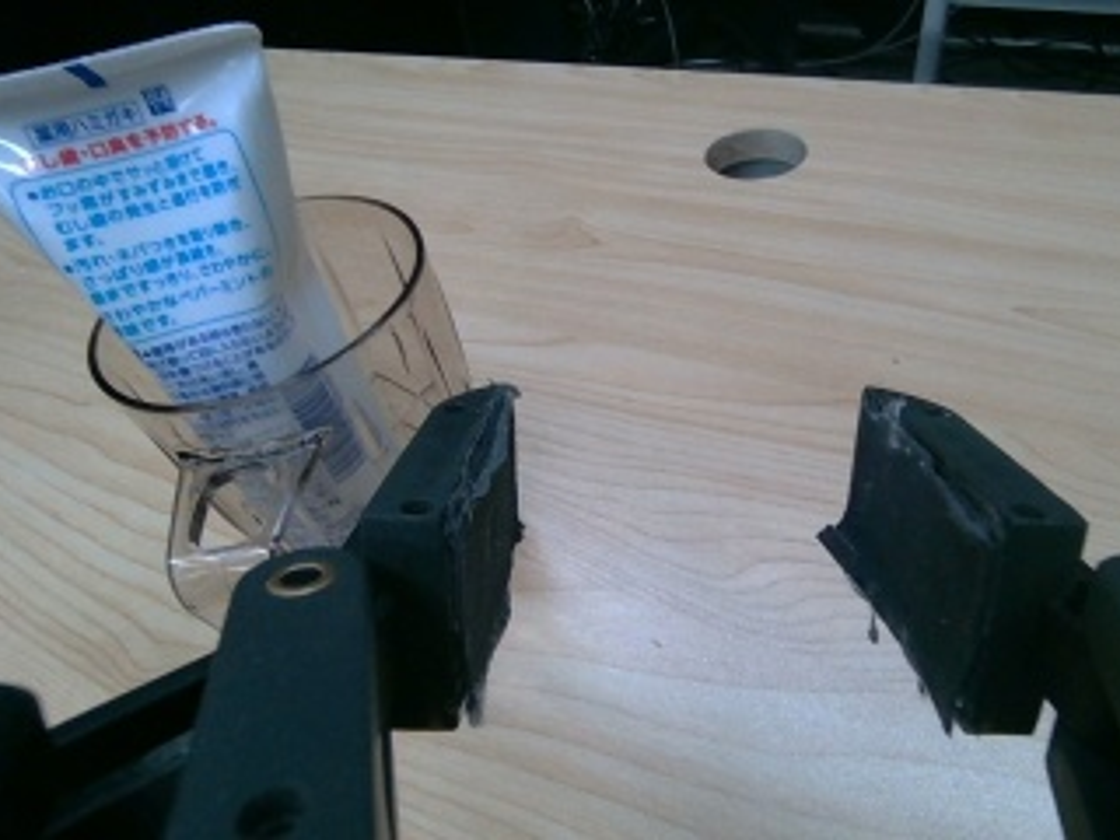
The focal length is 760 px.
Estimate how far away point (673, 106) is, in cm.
42.1
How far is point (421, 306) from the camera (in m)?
0.17
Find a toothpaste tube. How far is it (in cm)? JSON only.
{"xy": [113, 148], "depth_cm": 13.5}
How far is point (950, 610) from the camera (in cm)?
7.9
